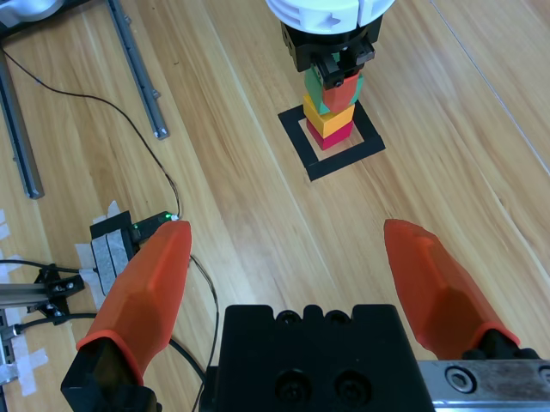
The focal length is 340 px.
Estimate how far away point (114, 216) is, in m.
0.432
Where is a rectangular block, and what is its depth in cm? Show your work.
Pixel: (327, 124)
Opposite edges: (304, 113), (347, 123)
Span in the image = √((347 - 304)² + (123 - 113)²) = 44 px
Physical span ≈ 5.0 cm
Distance = focal length × physical span / span in the image = 340 × 5.0 / 44 = 38.6 cm
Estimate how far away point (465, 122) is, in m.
0.414
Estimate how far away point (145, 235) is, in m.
0.411
